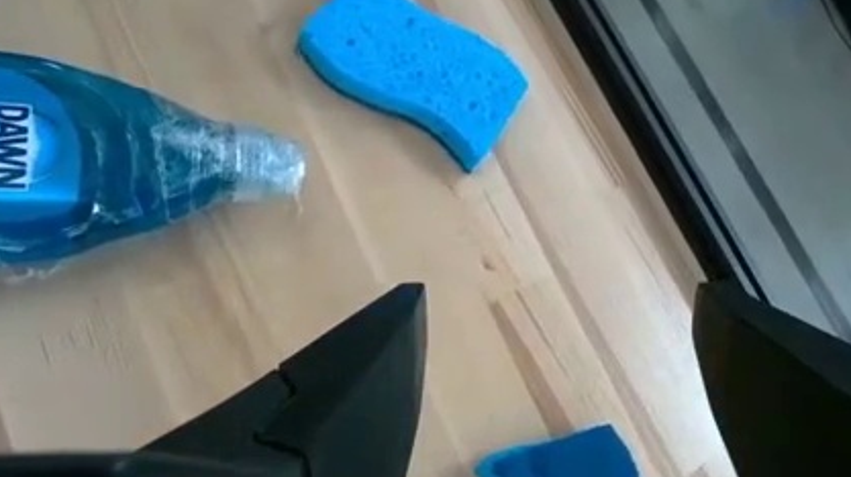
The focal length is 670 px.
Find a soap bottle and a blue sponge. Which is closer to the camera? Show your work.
Soap bottle: pixel (29, 164), depth ≈ 20.5 cm
Blue sponge: pixel (417, 62), depth ≈ 32.6 cm
Depths: 20.5 < 32.6
Answer: soap bottle
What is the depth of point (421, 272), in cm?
29.8
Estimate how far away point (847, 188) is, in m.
2.126
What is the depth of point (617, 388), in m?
0.322
